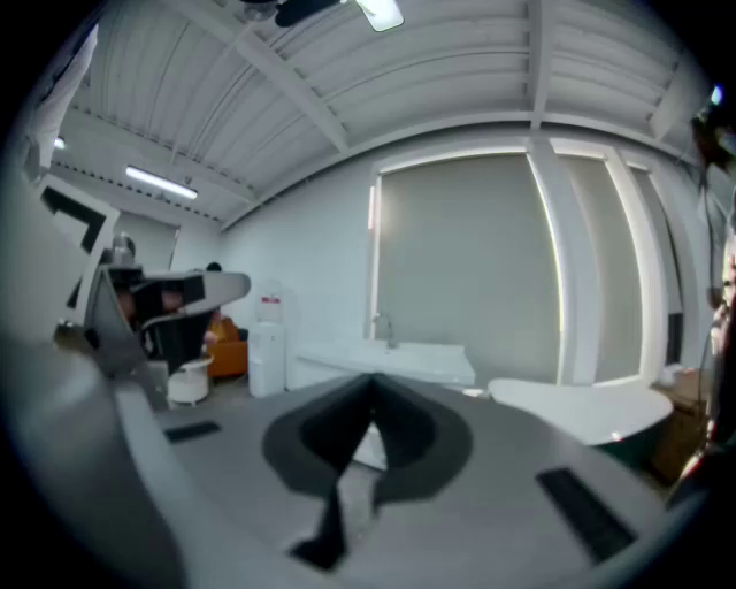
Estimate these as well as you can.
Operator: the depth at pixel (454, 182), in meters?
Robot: 1.30 meters
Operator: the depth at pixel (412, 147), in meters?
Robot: 1.36 meters
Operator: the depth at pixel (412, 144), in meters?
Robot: 1.36 meters
